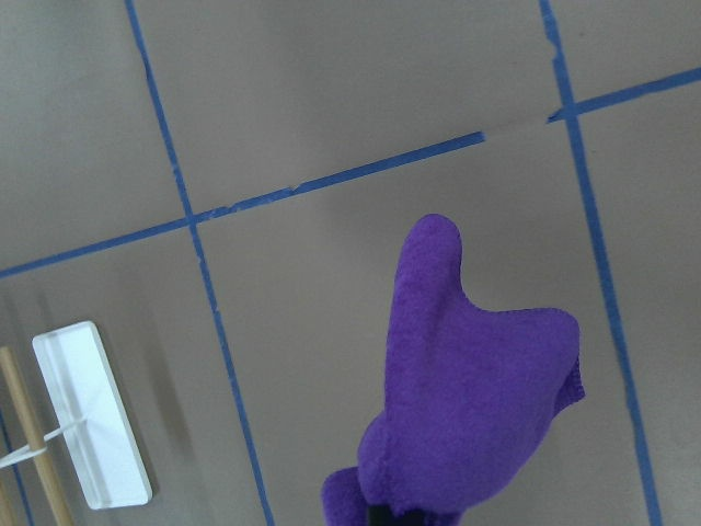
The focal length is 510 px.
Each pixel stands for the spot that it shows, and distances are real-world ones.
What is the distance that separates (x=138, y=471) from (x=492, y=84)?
609 mm

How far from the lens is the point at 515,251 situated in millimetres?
455

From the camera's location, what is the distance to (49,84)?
601 mm

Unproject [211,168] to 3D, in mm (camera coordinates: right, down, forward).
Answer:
(-151, -100, 546)

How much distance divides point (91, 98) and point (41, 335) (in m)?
0.316

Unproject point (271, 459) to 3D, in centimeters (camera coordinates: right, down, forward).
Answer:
(-9.2, 22.5, 57.4)

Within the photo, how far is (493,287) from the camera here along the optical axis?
0.466m

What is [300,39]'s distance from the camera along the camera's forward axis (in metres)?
0.492

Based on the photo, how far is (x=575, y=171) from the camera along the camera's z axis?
430 millimetres

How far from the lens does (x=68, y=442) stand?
67.5cm

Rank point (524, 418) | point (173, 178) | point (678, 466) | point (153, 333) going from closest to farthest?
point (524, 418) → point (678, 466) → point (173, 178) → point (153, 333)

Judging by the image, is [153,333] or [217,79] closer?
[217,79]

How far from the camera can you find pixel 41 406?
0.685 m

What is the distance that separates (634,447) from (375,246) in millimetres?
293

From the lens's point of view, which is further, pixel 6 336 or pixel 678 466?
pixel 6 336

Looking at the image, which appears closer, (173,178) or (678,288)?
(678,288)

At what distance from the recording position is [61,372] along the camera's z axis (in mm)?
661

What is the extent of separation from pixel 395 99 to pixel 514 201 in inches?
5.64

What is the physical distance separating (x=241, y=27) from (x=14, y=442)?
645mm

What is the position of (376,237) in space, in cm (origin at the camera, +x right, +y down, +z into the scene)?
(2.4, -2.4, 49.6)

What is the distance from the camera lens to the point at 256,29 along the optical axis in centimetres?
50.6

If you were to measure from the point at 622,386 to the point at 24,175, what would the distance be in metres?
0.710

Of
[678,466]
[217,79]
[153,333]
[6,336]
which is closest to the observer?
[678,466]
